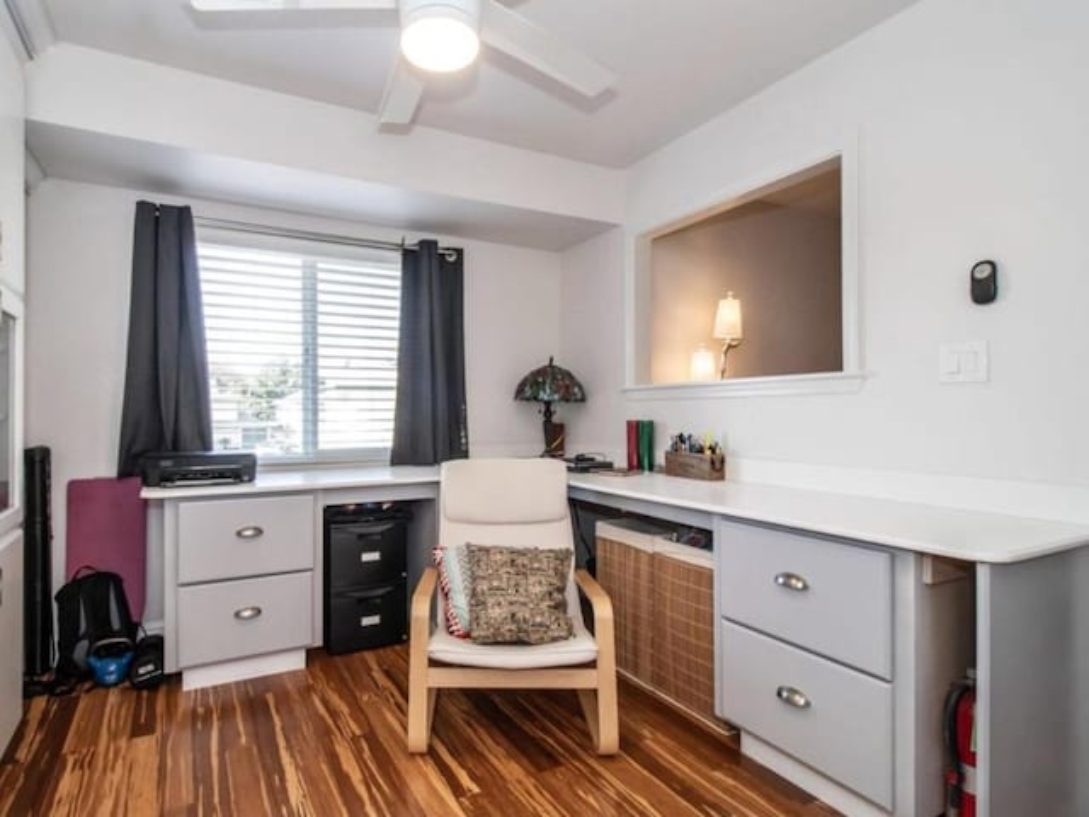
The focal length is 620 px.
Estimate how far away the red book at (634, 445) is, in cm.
311.7
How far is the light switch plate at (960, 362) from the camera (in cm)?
187.7
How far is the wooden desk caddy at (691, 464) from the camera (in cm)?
270.9
